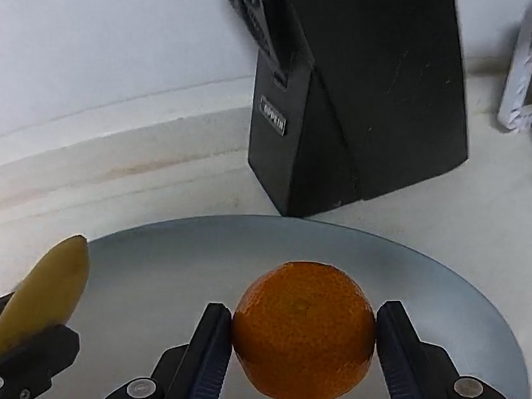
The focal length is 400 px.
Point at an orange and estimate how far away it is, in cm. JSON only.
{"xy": [302, 323], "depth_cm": 11.0}
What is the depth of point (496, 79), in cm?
39.7
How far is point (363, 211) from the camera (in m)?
0.299
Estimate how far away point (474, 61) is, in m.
0.387
